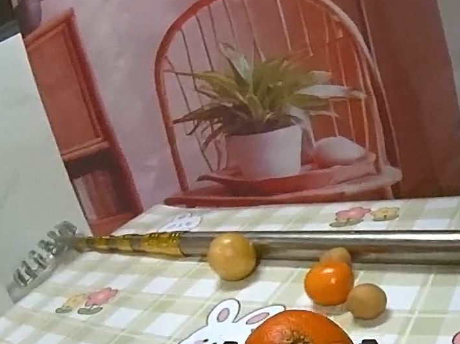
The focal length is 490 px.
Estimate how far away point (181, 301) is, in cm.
47.4
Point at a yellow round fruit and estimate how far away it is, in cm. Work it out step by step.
Pixel: (230, 254)
Edge pixels: (214, 238), (249, 273)
Span in pixels = sqrt((249 - 214)^2 + (273 - 238)^2) = 49 px
Physical span: about 4.9 cm
Depth = focal length * physical span / span in pixels = 490 * 4.9 / 49 = 49.0 cm
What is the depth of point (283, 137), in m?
0.815
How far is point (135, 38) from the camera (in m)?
0.815
